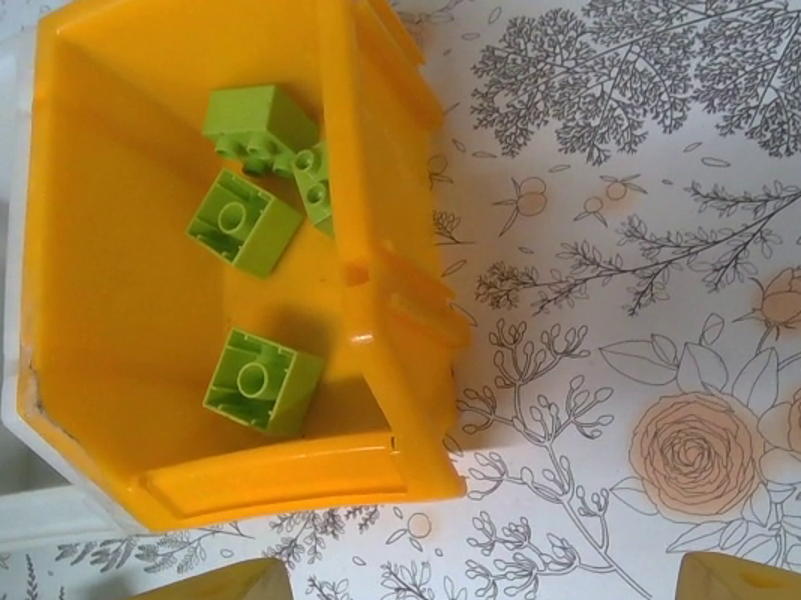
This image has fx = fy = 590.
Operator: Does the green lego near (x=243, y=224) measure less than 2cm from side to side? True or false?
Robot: false
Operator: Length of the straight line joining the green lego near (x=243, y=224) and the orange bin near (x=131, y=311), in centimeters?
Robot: The distance separating the green lego near (x=243, y=224) and the orange bin near (x=131, y=311) is roughly 5.3cm.
